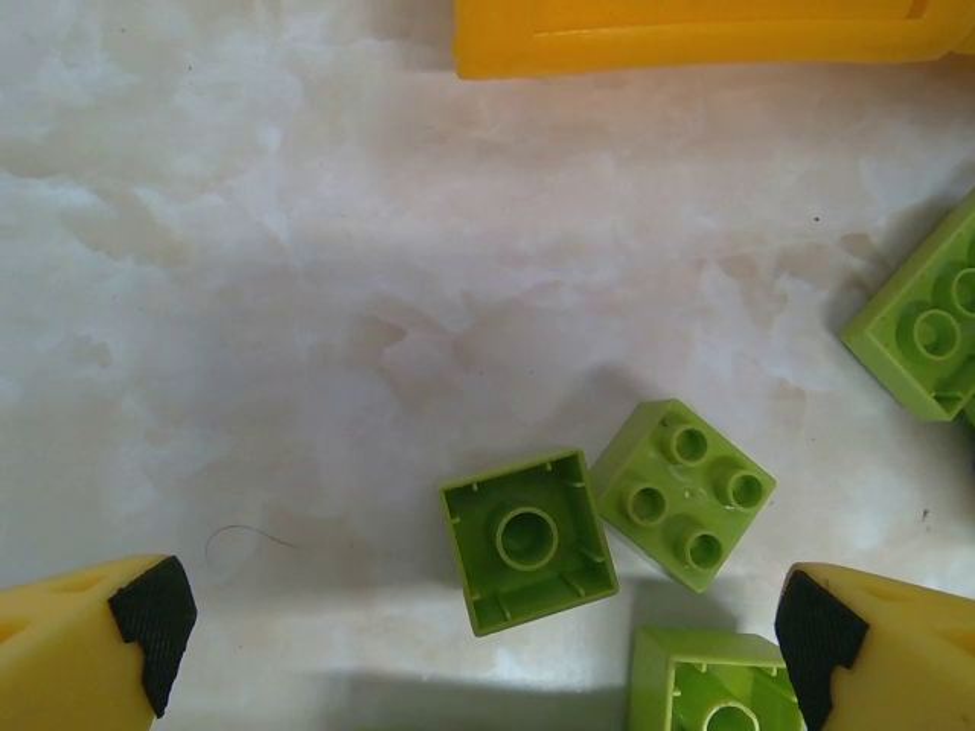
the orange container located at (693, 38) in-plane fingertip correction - 46 mm right / 80 mm up
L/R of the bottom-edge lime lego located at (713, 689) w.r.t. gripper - Right
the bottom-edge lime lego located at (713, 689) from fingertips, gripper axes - 52 mm right / 50 mm down / 19 mm forward
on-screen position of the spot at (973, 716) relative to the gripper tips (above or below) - Below
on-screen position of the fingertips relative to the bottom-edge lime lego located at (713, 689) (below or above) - Above
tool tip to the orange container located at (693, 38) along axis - 78 mm
